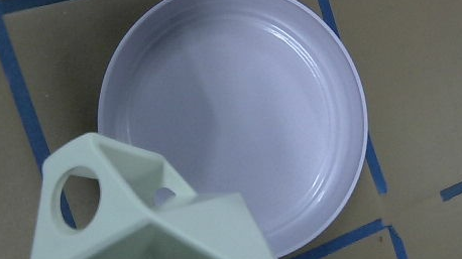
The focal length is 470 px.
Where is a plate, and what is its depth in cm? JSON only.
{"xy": [230, 81], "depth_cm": 35.1}
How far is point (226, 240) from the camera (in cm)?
19.4
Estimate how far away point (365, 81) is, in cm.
39.3
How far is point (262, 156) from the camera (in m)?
0.36
